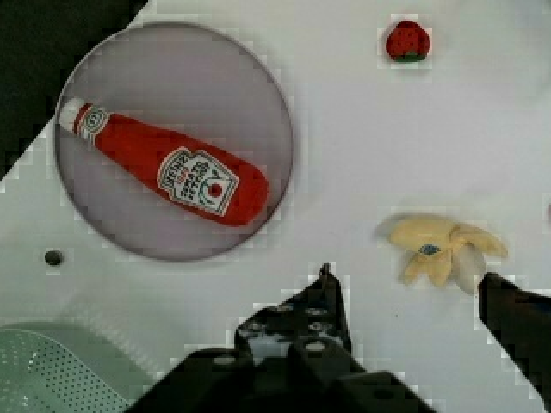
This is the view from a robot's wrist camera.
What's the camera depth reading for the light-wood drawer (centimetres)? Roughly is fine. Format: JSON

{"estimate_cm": null}

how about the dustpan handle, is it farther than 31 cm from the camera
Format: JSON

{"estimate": null}

